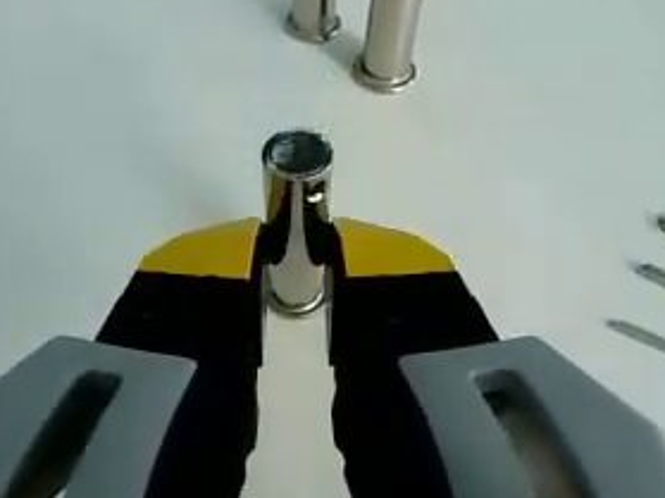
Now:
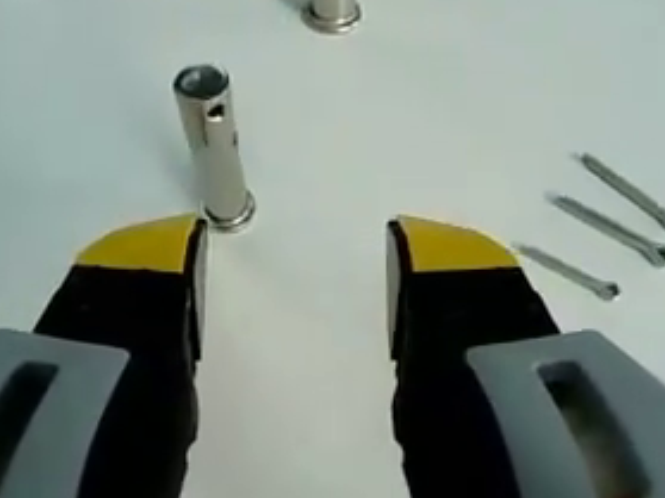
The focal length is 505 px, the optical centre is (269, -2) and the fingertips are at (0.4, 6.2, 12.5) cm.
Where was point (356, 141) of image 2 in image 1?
[428, 217]
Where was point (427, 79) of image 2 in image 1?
[494, 143]
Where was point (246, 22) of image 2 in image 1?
[288, 76]
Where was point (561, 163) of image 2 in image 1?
[637, 226]
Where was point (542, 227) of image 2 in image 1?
[625, 296]
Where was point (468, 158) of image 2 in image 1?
[546, 228]
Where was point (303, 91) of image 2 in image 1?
[365, 155]
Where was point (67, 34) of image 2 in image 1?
[81, 82]
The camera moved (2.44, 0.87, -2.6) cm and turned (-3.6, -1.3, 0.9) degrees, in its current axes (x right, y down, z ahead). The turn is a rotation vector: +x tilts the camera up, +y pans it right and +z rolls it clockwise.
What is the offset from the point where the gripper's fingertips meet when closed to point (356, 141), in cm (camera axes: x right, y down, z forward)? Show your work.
Match in image 1: (428, 217)
Lens distortion: too large to triangulate
Depth ~ 17.6 cm
Right of the camera ~ 3.1 cm
Down from the camera ~ 5.2 cm
From the fingertips = (right, down, depth) - fingertips = (3.1, 5.2, 17.6) - (0.4, 6.2, 12.5) = (2.7, -1.0, 5.1) cm
Would the fingertips close on that exact spot? no
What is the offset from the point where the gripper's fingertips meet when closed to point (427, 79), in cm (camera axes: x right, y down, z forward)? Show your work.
Match in image 1: (494, 143)
Lens distortion: too large to triangulate
Depth ~ 19.9 cm
Right of the camera ~ 6.5 cm
Down from the camera ~ 3.3 cm
From the fingertips = (right, down, depth) - fingertips = (6.5, 3.3, 19.9) - (0.4, 6.2, 12.5) = (6.1, -2.9, 7.4) cm
Would the fingertips close on that exact spot? no
